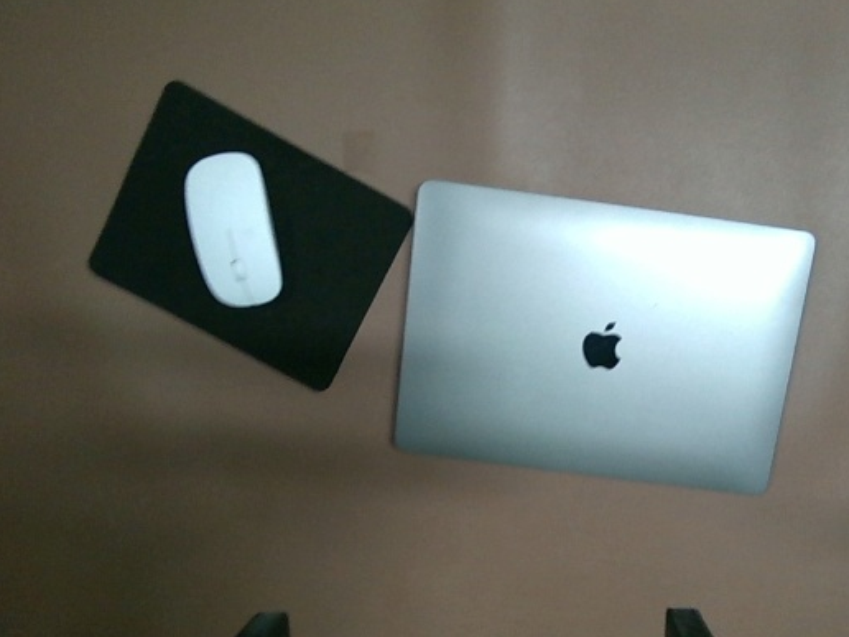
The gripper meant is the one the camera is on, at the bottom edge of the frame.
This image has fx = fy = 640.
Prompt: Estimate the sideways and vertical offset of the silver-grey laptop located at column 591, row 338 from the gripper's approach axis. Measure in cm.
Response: right: 6.3; up: 6.7

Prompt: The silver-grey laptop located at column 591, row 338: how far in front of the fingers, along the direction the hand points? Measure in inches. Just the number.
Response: 13.3

